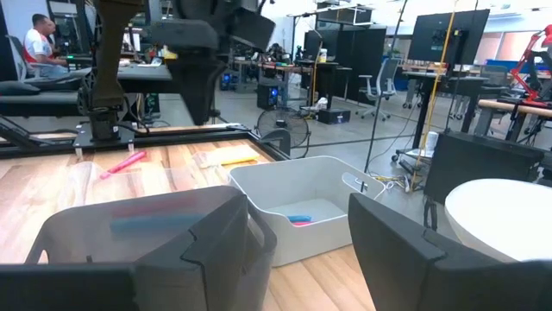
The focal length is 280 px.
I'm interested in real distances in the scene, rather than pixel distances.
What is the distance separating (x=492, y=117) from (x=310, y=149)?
185.3 cm

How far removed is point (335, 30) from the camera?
4947 millimetres

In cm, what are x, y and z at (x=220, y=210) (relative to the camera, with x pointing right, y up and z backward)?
(-1.7, -1.7, -8.9)

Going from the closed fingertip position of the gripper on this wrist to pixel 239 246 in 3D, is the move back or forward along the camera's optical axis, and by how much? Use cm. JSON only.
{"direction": "back", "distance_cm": 1.9}

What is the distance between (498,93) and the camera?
8.584 ft

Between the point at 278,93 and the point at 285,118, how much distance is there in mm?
2472

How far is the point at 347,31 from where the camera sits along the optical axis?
4.890 meters

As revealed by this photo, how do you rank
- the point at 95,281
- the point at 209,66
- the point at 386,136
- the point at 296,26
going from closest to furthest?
the point at 95,281
the point at 209,66
the point at 386,136
the point at 296,26

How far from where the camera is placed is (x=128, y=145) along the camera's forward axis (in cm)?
68.0

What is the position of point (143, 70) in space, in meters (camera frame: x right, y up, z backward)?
(-0.496, 0.334, -1.064)

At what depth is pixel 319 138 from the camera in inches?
160.42

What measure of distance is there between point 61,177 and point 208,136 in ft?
1.172

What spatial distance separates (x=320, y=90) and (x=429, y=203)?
3.507 meters

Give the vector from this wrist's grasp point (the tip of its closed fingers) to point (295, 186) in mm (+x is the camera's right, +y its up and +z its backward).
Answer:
(28, -30, -370)

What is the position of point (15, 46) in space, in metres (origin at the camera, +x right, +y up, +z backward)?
(-3.849, 1.667, -4.151)

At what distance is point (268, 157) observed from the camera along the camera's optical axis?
697mm

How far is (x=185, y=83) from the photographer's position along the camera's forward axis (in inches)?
11.72

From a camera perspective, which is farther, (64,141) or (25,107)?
(25,107)

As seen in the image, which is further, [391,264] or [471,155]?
[471,155]

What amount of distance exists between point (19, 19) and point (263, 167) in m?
5.772

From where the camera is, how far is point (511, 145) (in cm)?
193.2

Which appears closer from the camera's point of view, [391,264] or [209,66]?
[391,264]

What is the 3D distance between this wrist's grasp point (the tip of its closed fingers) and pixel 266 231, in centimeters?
18.2

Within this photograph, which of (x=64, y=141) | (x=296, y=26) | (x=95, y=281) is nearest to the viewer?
(x=95, y=281)

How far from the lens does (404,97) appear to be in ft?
20.946

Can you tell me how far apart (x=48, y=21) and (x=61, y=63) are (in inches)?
23.41

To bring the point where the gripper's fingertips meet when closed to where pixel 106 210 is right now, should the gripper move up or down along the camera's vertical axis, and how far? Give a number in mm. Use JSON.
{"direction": "down", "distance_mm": 39}
